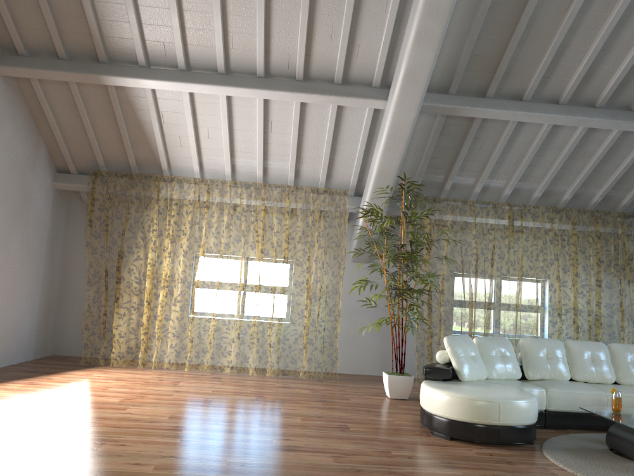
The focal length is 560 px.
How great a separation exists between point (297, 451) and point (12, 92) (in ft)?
17.1

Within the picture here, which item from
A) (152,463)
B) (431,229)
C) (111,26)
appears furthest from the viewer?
(431,229)

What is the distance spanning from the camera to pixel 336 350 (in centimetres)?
1333

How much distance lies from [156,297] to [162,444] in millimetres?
12269

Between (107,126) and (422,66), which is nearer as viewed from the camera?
(422,66)

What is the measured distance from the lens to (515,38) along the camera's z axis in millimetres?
5659

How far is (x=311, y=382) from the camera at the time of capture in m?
7.11

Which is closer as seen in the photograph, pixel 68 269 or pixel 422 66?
pixel 422 66

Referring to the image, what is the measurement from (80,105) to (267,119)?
7.26 ft

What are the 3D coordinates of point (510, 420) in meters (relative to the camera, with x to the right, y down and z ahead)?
(1.48, 1.40, 4.32)

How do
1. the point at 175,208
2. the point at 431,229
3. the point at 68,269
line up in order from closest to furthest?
the point at 68,269 → the point at 431,229 → the point at 175,208

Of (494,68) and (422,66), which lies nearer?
(422,66)

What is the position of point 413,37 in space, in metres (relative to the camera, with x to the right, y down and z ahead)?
(0.87, -1.81, 5.09)

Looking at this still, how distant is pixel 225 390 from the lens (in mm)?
6066

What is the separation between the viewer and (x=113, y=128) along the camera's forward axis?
703cm

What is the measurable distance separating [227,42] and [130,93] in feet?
4.73

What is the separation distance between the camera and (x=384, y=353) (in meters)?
8.35

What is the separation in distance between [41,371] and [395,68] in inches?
207

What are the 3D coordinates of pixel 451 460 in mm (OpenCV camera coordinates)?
(920, 1517, 3832)

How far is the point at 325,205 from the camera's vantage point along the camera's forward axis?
14107 millimetres

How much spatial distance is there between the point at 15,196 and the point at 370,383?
495 cm

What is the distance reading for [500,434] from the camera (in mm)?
4303

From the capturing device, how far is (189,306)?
605 inches
